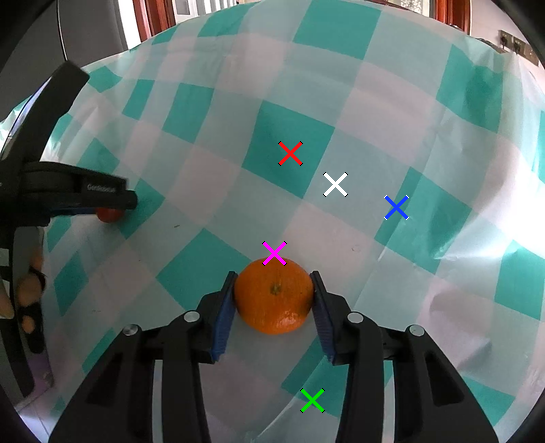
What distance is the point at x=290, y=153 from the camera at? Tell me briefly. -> 0.147 meters, roughly.
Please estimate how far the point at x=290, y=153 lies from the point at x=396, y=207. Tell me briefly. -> Around 0.085 meters.
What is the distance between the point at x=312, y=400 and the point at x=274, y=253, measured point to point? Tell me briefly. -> Close to 0.099 meters.
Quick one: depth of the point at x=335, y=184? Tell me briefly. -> About 0.141 meters.
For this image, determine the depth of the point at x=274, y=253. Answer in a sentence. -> The depth is 0.143 meters.
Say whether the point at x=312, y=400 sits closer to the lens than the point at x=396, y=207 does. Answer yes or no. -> Yes
